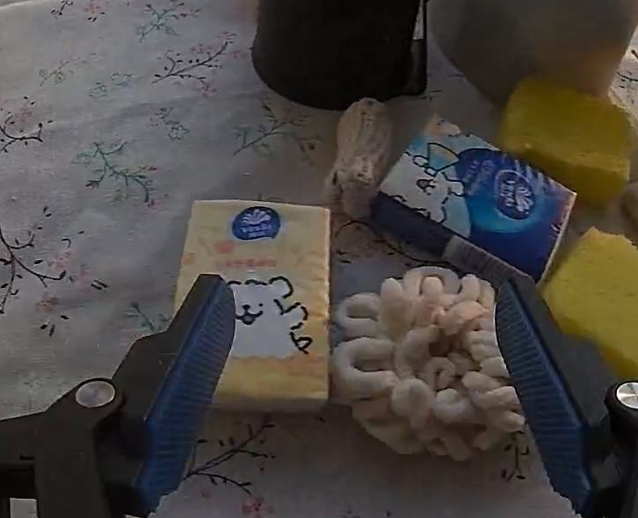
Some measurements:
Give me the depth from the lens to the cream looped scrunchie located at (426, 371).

Somewhere near 173 mm.

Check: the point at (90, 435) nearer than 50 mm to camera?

no

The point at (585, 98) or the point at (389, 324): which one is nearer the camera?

The point at (389, 324) is nearer.

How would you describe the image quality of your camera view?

Dim and slightly blurry

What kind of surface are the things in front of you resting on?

A pale cloth with a floral branch print

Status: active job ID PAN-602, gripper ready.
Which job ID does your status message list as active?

The active job ID is PAN-602.

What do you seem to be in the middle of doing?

Reaching toward small household items

